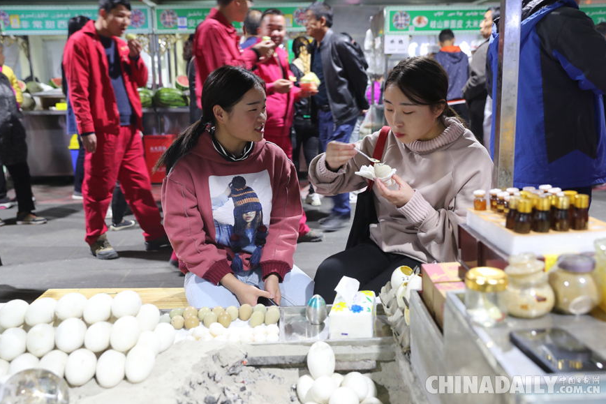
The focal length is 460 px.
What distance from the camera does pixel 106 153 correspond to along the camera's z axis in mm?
3259

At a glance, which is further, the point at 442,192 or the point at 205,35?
the point at 205,35

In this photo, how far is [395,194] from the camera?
1.47 metres

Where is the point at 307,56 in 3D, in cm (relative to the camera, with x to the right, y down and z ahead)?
(5, -171, 545)

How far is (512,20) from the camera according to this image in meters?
1.11

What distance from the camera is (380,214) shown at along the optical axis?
1.76m

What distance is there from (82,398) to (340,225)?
344 cm

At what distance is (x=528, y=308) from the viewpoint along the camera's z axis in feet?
2.16

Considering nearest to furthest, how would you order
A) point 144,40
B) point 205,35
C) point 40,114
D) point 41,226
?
1. point 205,35
2. point 41,226
3. point 40,114
4. point 144,40

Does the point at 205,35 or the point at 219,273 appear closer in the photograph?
the point at 219,273

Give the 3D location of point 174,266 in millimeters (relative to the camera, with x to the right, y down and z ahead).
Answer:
(-919, 466, 3326)

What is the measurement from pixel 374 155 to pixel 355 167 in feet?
0.30

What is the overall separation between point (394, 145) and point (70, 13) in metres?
7.24

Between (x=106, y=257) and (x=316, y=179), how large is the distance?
2351 mm

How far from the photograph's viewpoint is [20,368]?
0.89 m

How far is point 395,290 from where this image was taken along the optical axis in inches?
46.1

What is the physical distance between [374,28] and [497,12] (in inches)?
148

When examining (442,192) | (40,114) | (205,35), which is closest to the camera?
(442,192)

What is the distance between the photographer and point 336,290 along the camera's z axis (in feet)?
3.95

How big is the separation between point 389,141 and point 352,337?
2.88 ft

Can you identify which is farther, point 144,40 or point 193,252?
point 144,40

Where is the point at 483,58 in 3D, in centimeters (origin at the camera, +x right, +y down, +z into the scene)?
(150, -119, 384)

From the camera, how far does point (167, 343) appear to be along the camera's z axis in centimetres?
104
